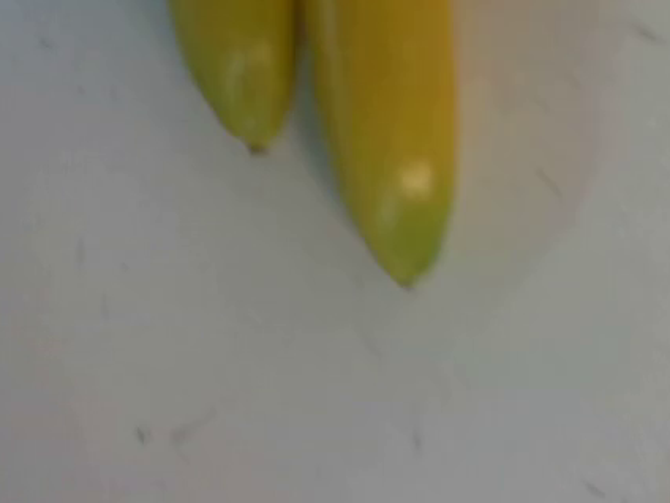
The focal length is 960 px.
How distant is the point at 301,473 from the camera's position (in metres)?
0.274

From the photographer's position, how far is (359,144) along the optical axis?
0.234 meters

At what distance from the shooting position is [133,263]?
0.283 metres

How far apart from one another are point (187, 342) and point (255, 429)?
0.105ft

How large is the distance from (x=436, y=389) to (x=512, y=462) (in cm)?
2.9

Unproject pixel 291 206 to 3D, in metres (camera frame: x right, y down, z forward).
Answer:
(-0.012, -0.012, 0.269)

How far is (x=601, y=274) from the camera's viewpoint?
246 millimetres

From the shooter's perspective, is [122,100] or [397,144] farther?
[122,100]

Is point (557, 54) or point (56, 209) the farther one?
point (56, 209)

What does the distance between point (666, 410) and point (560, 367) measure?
0.029 metres

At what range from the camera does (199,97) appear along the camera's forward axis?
273mm

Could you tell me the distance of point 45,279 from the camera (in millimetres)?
290

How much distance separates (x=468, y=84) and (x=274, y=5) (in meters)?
0.053

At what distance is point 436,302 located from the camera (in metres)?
0.258

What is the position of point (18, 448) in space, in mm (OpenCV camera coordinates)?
(-96, 60, 297)

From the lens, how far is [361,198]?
236 millimetres

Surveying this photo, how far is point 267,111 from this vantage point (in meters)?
0.246

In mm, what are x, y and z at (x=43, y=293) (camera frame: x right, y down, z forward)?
(-86, 13, 291)

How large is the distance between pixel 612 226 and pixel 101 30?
5.95 inches

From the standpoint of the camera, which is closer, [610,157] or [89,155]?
[610,157]

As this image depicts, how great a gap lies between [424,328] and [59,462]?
0.121m
